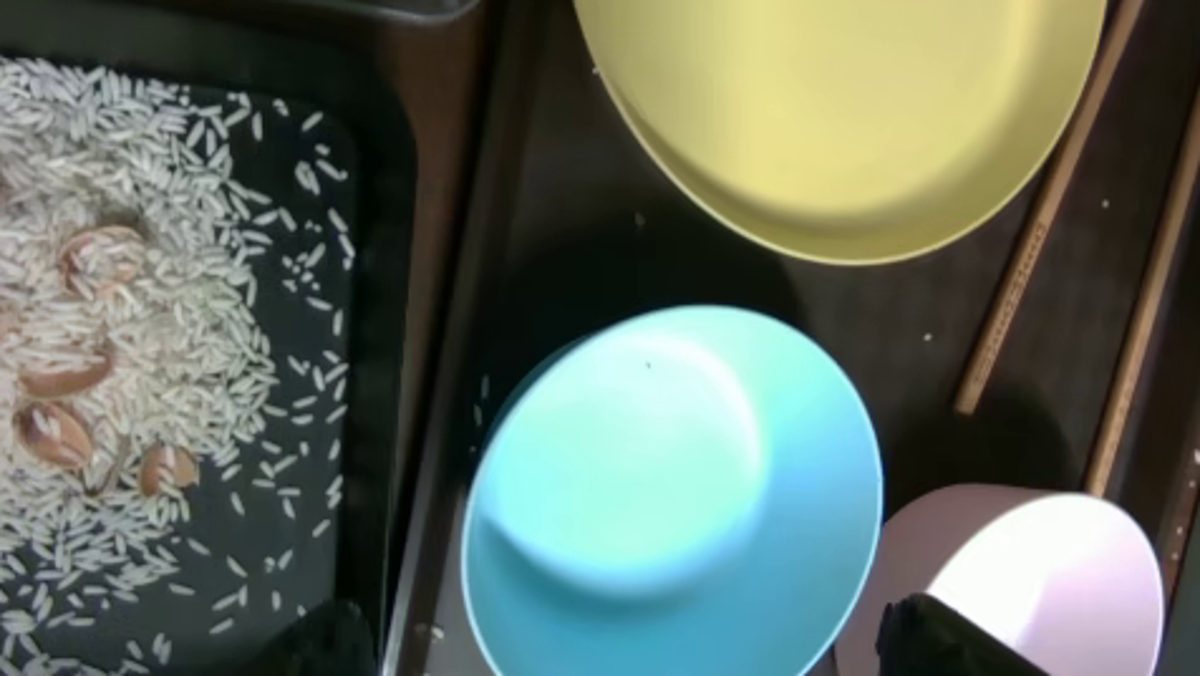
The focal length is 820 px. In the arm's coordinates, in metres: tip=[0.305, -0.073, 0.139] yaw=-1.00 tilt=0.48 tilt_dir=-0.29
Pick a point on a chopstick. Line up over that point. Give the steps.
Chopstick: pixel (1133, 354)
Where the gripper would land: (426, 399)
Gap right in the image ≈ 0.270 m
Gap up in the image ≈ 0.000 m
Image right, in the arm's axes = (cos(yaw), sin(yaw)) = (cos(-1.00), sin(-1.00)) = (0.540, -0.841)
Image up, in the arm's axes = (-sin(yaw), cos(yaw)) = (0.841, 0.540)
Move = gap right * image right + gap up * image up = 0.270 * (0.540, -0.841) + 0.000 * (0.841, 0.540) = (0.146, -0.227) m
Target = tip + move = (0.305, -0.073) + (0.146, -0.227) = (0.451, -0.300) m
Distance to move = sqrt(0.146^2 + (-0.227)^2) = 0.270 m
Lined up before the move (within 0.02 m)? 0.270 >= 0.02, so no
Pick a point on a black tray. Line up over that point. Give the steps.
Black tray: pixel (36, 18)
Where the gripper would land: (426, 399)
Gap right in the image ≈ -0.084 m
Gap up in the image ≈ 0.093 m
Image right, in the arm's axes = (cos(yaw), sin(yaw)) = (cos(-1.00), sin(-1.00)) = (0.540, -0.841)
Image up, in the arm's axes = (-sin(yaw), cos(yaw)) = (0.841, 0.540)
Move = gap right * image right + gap up * image up = -0.084 * (0.540, -0.841) + 0.093 * (0.841, 0.540) = (0.033, 0.121) m
Target = tip + move = (0.305, -0.073) + (0.033, 0.121) = (0.338, 0.048) m
Distance to move = sqrt(0.033^2 + 0.121^2) = 0.125 m
Lined up before the move (within 0.02 m)? 0.125 >= 0.02, so no
